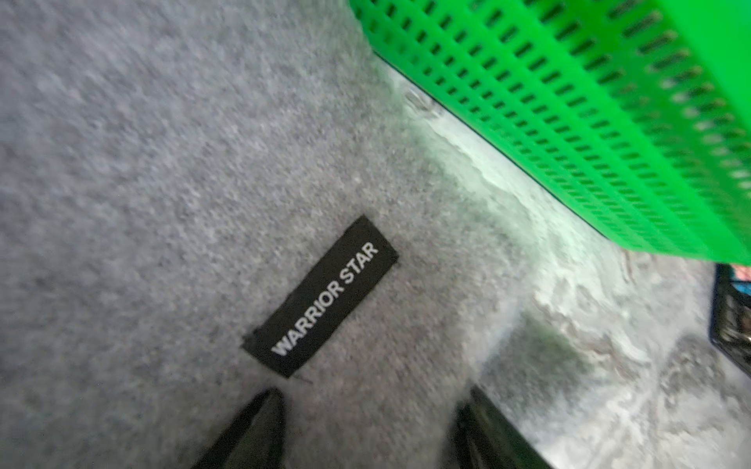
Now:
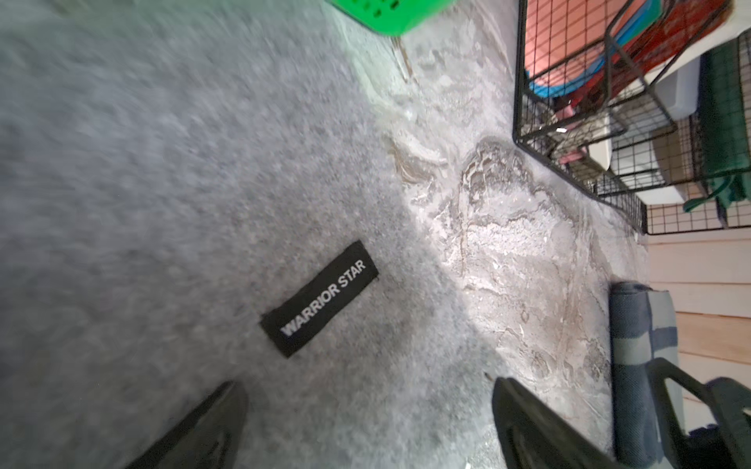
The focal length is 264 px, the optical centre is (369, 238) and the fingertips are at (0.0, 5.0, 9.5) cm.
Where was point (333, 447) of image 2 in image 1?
out of view
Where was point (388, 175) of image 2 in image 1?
[603, 375]
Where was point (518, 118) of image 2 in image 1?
[720, 318]
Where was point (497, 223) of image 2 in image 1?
[688, 431]
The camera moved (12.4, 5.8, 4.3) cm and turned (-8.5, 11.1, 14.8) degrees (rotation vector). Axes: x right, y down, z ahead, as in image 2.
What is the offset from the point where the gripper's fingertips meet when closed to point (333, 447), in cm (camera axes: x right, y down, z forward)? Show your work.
Match in image 1: out of view, so can't triangulate
Depth ≈ 14.2 cm
Right of the camera ≈ -1.9 cm
Down from the camera ≈ 10.5 cm
From the fingertips = (right, down, depth) - fingertips = (-1.9, 10.5, 14.2) - (0.0, 5.0, 9.5) = (-1.9, 5.5, 4.7) cm
Between the fingers? no
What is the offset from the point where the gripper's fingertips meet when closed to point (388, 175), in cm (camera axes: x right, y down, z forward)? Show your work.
Match in image 1: (603, 375)
Lens distortion: small
Corrected for the turn = (603, 375) rotated by (8.5, -11.1, -14.8) degrees = (534, 268)
Disparity in x = 534 - 388 = 146 px
Pixels from centre = 534 - 369 = 165 px
Depth = (focal length * move right - pixels from centre * move ahead) / disparity = (264 * 12.4 - 165 * 4.3) / 146 = (3273.6 - 709.5) / 146 = 2564.1 / 146 = 17.6 cm
Right of the camera ≈ 1.2 cm
Down from the camera ≈ -4.0 cm
From the fingertips = (right, down, depth) - fingertips = (1.2, -4.0, 17.6) - (0.0, 5.0, 9.5) = (1.2, -9.0, 8.1) cm
Between the fingers? no
